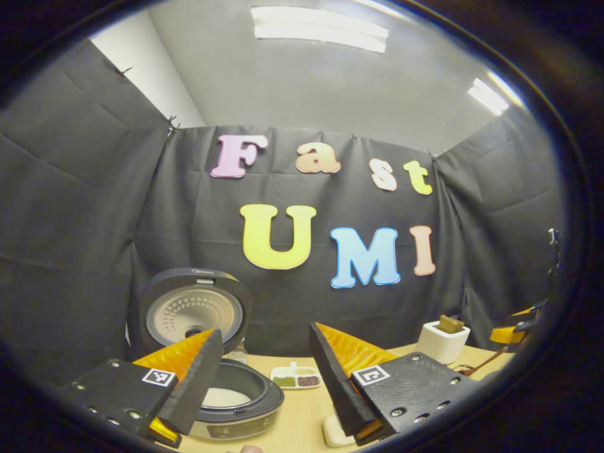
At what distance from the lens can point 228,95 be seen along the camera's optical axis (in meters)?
2.076

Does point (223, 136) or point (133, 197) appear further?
point (223, 136)

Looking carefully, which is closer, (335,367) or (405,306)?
(335,367)

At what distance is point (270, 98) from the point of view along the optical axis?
7.107 ft

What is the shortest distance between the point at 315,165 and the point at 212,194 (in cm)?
60.2

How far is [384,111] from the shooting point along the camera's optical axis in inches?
84.97

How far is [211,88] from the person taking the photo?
6.279ft

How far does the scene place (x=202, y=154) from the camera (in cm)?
101.4

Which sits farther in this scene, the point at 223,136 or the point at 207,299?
the point at 223,136

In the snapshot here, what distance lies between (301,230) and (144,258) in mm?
773

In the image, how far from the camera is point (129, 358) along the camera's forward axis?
1.542 ft

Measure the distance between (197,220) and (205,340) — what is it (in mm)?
880

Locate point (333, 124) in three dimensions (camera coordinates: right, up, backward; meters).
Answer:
(0.516, 1.659, -2.539)

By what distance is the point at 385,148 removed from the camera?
1236 millimetres

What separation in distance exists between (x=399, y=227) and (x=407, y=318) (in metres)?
0.572

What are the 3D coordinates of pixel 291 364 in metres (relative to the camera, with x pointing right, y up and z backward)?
(-0.009, -0.611, -0.613)

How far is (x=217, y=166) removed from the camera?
1.014m

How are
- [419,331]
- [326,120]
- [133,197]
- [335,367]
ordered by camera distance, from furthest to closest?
[326,120] → [419,331] → [133,197] → [335,367]

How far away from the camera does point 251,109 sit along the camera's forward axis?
7.665ft

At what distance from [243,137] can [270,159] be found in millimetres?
280

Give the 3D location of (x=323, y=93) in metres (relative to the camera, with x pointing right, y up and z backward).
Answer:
(0.371, 1.929, -2.046)

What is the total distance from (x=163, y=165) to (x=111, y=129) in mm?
441

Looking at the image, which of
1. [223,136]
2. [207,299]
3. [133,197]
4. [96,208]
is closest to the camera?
[207,299]
